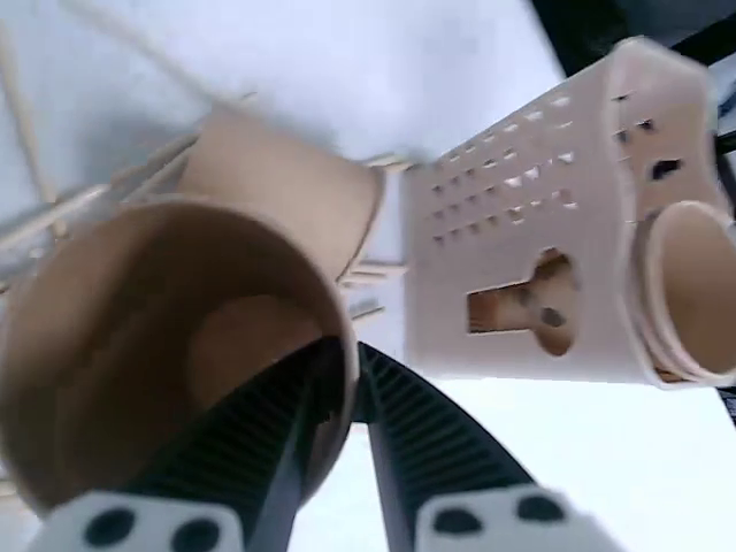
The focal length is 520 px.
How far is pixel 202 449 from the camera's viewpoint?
93mm

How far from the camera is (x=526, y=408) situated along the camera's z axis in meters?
0.374

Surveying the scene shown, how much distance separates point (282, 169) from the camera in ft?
0.794

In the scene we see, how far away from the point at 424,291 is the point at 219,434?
0.233 m

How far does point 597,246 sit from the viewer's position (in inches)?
8.43

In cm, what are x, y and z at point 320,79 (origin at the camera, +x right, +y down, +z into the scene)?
(-2.6, -12.2, 33.4)

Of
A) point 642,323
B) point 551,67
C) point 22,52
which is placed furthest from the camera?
point 551,67

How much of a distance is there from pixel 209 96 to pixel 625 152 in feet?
0.751

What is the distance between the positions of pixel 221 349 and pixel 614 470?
13.71 inches

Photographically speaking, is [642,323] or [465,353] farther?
[465,353]

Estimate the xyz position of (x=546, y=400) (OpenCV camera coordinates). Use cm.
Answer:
(13.7, 9.6, 38.6)

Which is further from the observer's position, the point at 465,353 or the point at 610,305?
the point at 465,353

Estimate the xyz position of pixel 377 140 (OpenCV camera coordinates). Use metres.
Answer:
(0.012, -0.086, 0.348)

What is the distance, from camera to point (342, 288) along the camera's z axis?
0.317 metres

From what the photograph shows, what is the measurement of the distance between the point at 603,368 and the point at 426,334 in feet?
0.389

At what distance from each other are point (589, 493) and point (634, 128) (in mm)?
269

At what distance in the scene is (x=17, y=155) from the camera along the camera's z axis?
0.244 meters

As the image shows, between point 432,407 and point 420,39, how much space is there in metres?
0.339

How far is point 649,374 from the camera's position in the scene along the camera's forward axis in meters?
0.204

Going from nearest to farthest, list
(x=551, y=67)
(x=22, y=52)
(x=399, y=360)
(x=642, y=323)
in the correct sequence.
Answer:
1. (x=642, y=323)
2. (x=22, y=52)
3. (x=399, y=360)
4. (x=551, y=67)

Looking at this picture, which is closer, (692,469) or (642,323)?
(642,323)

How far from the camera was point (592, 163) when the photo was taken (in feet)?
0.711

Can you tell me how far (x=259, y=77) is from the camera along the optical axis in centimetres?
31.3
